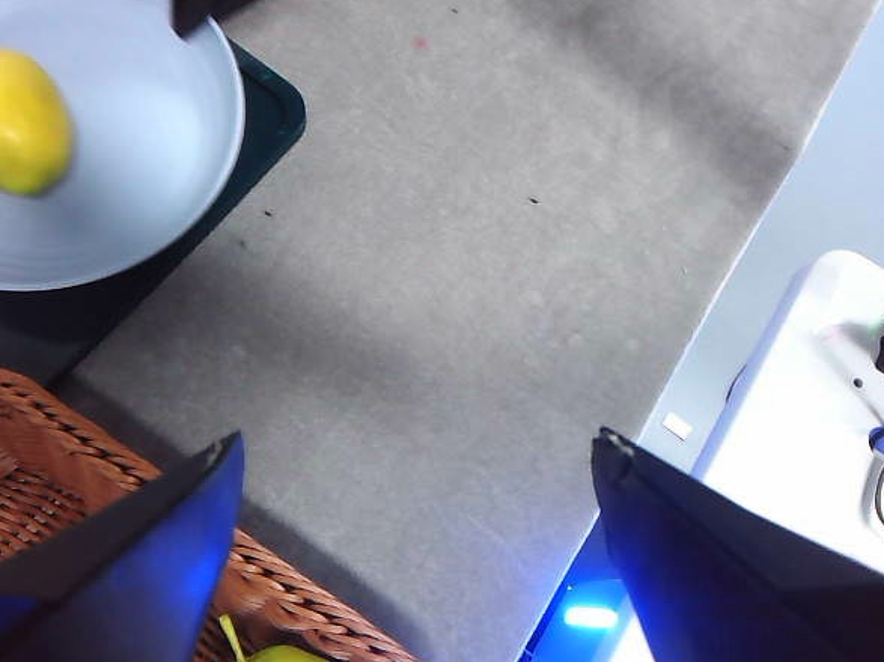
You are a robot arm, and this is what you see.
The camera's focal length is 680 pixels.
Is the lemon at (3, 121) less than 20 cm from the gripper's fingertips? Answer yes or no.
no
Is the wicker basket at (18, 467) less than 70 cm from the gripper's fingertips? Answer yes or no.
yes
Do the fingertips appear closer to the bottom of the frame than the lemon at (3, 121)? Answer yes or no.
yes
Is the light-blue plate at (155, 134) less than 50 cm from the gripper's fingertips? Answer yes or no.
yes
